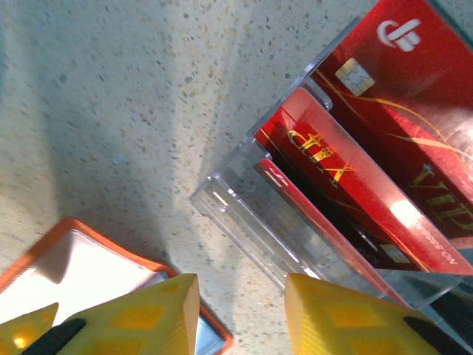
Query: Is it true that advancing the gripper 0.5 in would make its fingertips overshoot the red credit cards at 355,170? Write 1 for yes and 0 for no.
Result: 0
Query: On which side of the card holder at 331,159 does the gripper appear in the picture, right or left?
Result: left
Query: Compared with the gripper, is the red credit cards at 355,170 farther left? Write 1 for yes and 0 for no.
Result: 0
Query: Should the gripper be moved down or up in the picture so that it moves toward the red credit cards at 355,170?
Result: up
